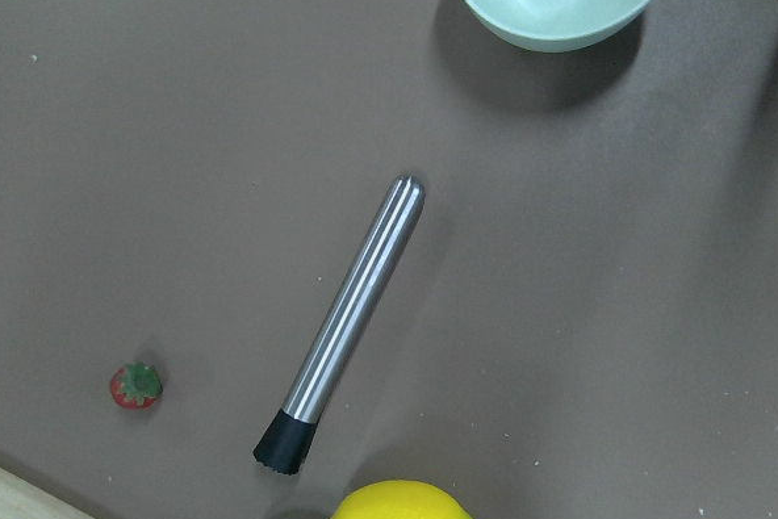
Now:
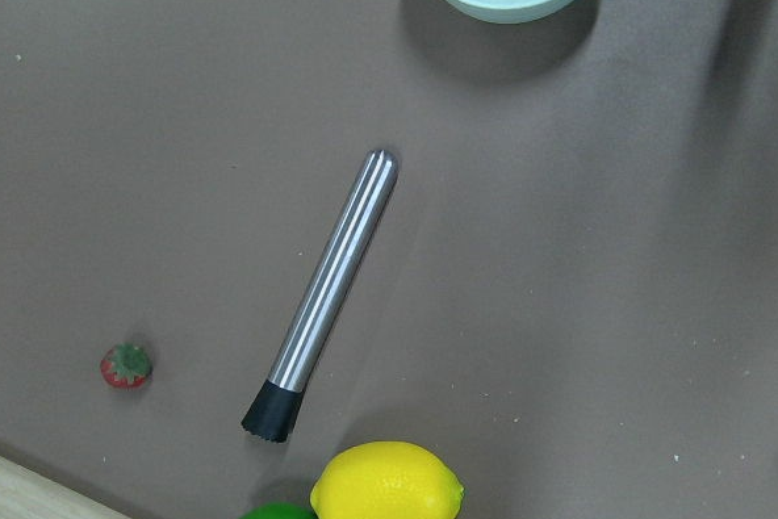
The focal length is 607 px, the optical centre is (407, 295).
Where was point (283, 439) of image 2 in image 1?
[295, 470]
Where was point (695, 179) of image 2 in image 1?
[735, 223]
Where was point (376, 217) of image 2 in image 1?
[400, 247]
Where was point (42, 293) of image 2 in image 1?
[51, 304]
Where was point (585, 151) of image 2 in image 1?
[621, 188]
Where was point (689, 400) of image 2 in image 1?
[717, 452]
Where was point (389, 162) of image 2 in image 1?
[416, 189]
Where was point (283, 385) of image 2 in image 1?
[297, 416]
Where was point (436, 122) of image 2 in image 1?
[467, 149]
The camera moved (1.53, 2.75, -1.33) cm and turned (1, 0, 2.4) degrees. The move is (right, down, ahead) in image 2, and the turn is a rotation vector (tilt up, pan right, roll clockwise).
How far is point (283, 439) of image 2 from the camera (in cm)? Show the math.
Same point in image 1: (295, 470)
Lens distortion: small
Corrected for the turn = (295, 470) rotated by (-1, 0, -2.4) degrees = (302, 486)
Parallax in y = 486 - 439 = 47 px
Pixels from centre = 486 - 295 = 191 px
Depth = (focal length * move down - pixels from centre * move ahead) / parallax = (607 * 2.75 - 191 * (-1.33)) / 47 = (1669.25 - (-254.03)) / 47 = 1923.28 / 47 = 40.9 cm
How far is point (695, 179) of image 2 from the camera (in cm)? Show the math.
Same point in image 1: (735, 223)
Lens distortion: small
Corrected for the turn = (735, 223) rotated by (-1, 0, -2.4) degrees = (731, 220)
Parallax in y = 220 - 179 = 41 px
Pixels from centre = 220 - 295 = -75 px
Depth = (focal length * move down - pixels from centre * move ahead) / parallax = (607 * 2.75 - (-75) * (-1.33)) / 41 = (1669.25 - 99.75) / 41 = 1569.5 / 41 = 38.3 cm
